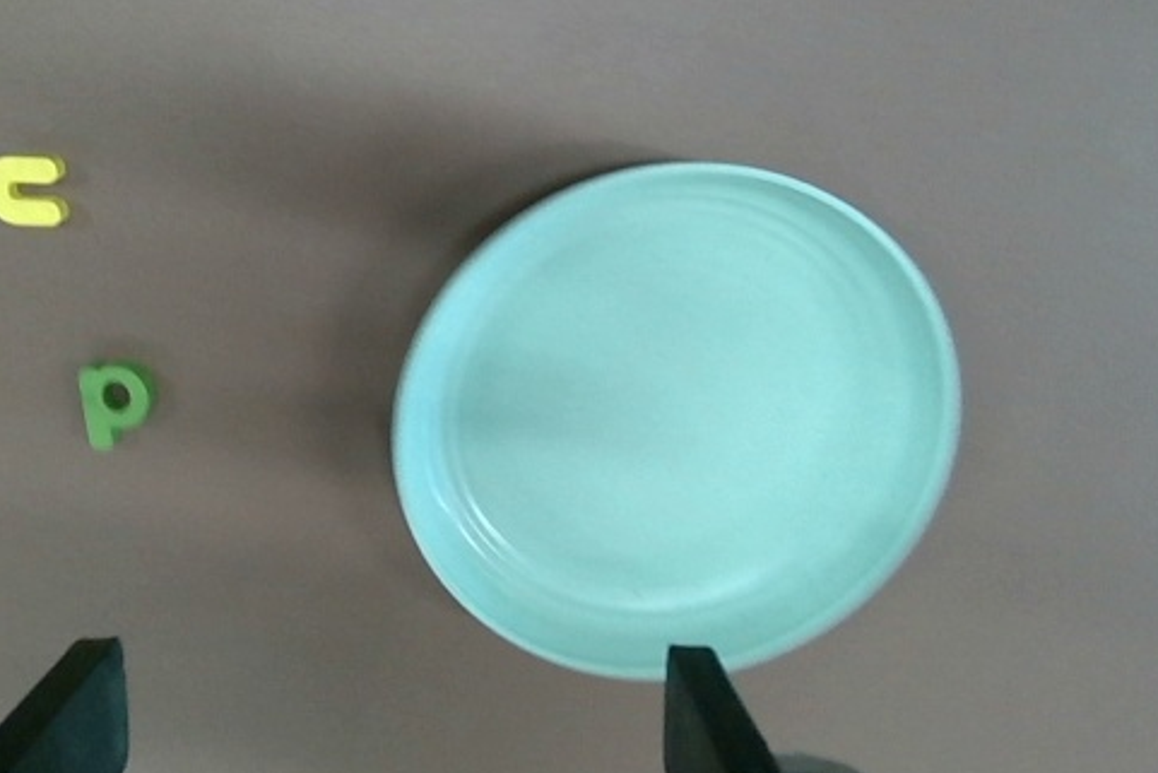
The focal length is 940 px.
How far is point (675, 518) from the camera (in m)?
0.360
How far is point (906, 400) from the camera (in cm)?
33.3
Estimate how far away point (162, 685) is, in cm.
38.2
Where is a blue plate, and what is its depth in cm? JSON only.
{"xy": [677, 400], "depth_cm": 34.5}
